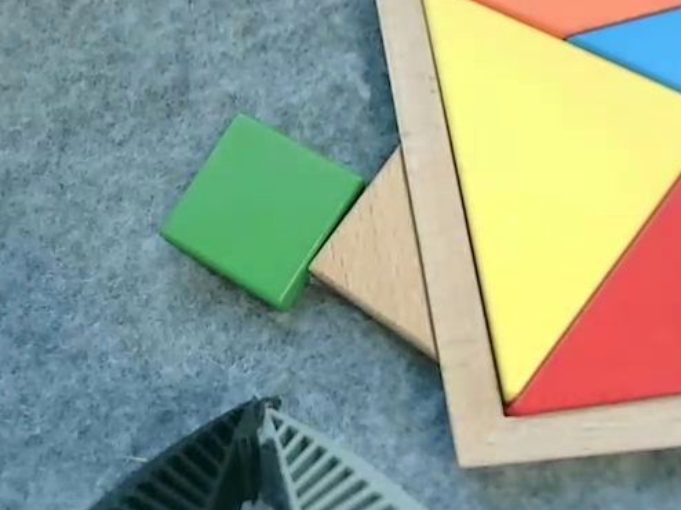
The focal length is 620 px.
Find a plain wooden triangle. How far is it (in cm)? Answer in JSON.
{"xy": [386, 258], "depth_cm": 13.3}
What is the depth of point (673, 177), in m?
0.12
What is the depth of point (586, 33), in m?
0.13
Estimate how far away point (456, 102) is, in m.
0.13
